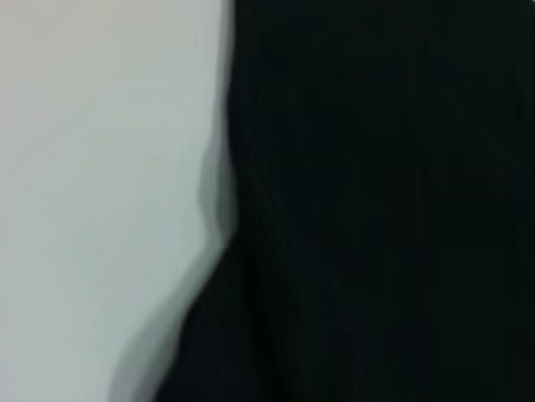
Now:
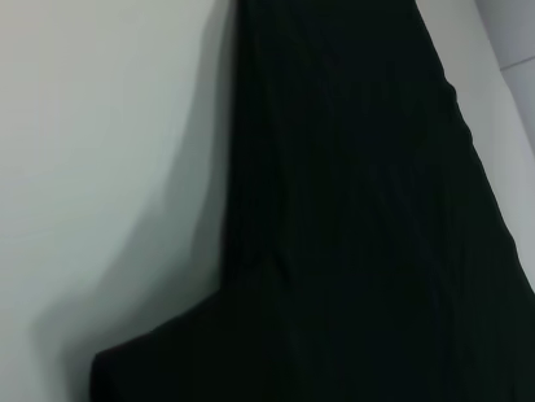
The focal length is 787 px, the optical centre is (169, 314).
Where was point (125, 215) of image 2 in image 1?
[177, 304]
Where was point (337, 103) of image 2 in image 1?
[378, 69]
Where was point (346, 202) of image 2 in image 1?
[412, 170]
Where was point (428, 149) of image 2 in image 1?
[498, 60]
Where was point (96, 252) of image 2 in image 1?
[158, 353]
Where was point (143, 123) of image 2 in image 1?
[174, 203]
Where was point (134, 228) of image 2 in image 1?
[189, 311]
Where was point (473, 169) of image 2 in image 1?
out of view
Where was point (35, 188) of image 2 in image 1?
[86, 322]
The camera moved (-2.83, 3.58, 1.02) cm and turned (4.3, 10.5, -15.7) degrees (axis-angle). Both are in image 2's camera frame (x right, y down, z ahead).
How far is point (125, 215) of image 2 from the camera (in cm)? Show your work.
Same point in image 1: (177, 304)
Lens distortion: small
Corrected for the turn = (177, 304) rotated by (-4.3, -10.5, 15.7) degrees = (27, 345)
Disparity in y = 345 - 215 = 130 px
Pixels from centre = 345 - 314 = 31 px
Depth = (focal length * move down - pixels from centre * move ahead) / disparity = (787 * 3.58 - 31 * 1.02) / 130 = (2817.46 - 31.62) / 130 = 2785.84 / 130 = 21.4 cm
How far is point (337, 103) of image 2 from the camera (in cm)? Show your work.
Same point in image 1: (378, 69)
Lens distortion: small
Corrected for the turn = (378, 69) rotated by (-4.3, -10.5, 15.7) degrees = (275, 182)
Disparity in y = 182 - 103 = 79 px
Pixels from centre = 182 - 314 = -132 px
Depth = (focal length * move down - pixels from centre * move ahead) / disparity = (787 * 3.58 - (-132) * 1.02) / 79 = (2817.46 - (-134.64)) / 79 = 2952.1 / 79 = 37.4 cm
